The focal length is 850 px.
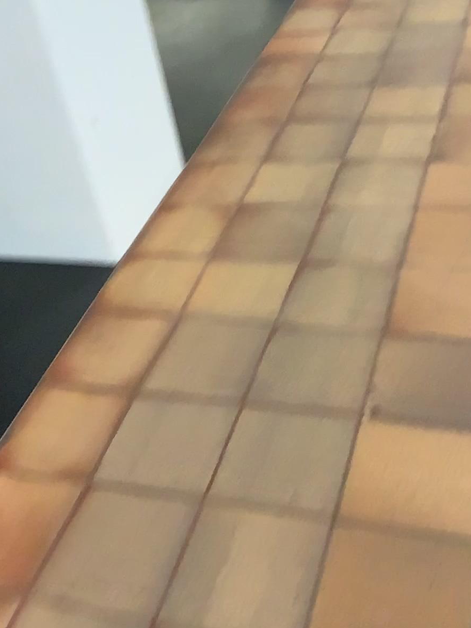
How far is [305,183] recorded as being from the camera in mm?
2438

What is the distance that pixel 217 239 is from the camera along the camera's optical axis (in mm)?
2294

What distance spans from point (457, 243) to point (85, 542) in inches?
44.4

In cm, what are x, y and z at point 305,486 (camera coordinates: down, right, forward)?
(32, 13, 162)

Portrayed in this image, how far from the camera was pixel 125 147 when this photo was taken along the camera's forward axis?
7.55 feet

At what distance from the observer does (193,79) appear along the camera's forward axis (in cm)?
315

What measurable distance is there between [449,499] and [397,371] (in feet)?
1.10

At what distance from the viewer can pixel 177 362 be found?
6.38 ft

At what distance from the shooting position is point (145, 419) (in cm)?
183

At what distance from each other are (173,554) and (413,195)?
120cm

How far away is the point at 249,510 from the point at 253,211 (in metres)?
1.01

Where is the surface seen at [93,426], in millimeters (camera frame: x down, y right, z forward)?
(239, -302, 1839)

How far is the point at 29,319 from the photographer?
2.18 meters

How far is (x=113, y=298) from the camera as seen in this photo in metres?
2.17

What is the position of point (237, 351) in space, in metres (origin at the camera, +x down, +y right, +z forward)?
(0.08, 0.00, 1.94)

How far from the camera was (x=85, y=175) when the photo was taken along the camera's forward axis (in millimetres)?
2127
